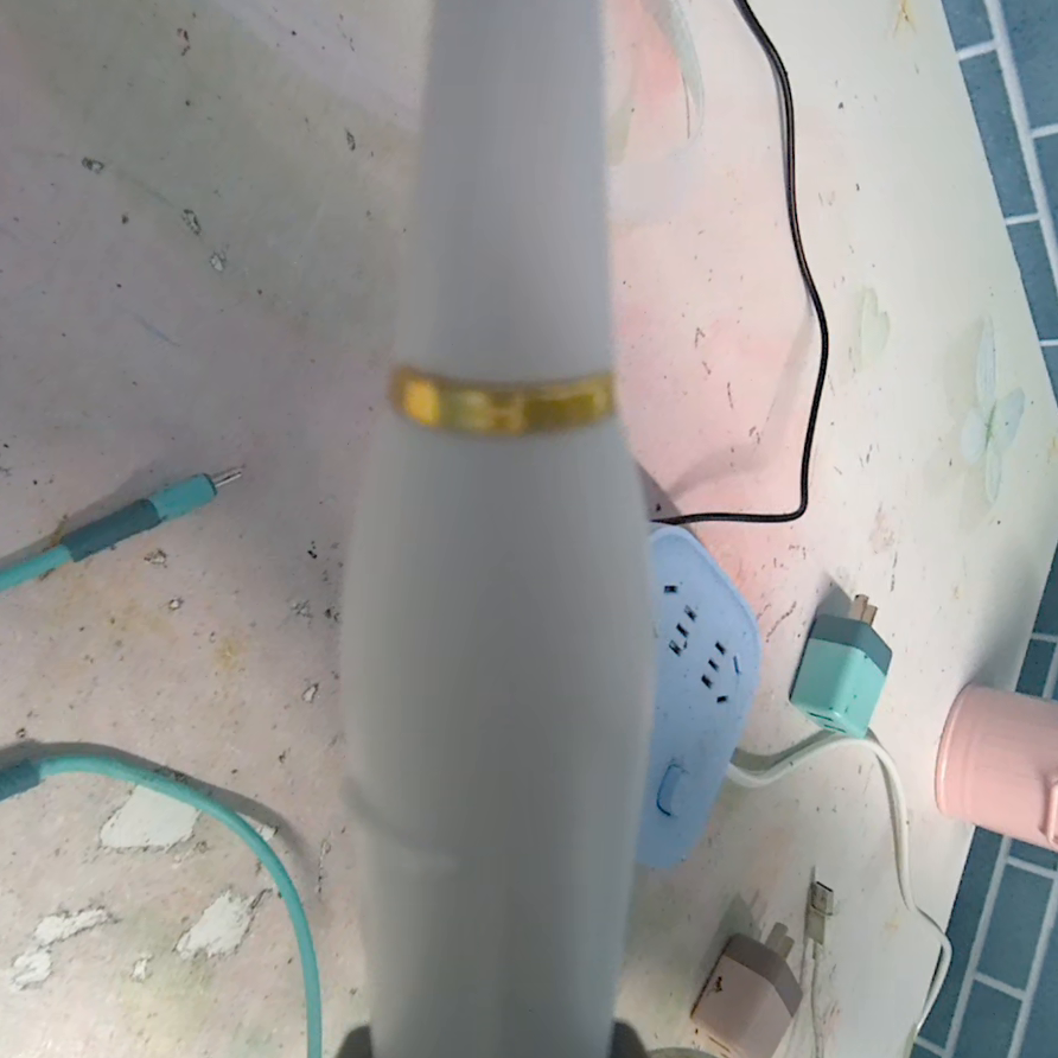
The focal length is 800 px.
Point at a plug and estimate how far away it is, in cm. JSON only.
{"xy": [842, 660], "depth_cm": 37.4}
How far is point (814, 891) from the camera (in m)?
0.430
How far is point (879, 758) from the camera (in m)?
0.466
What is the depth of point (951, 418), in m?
0.472
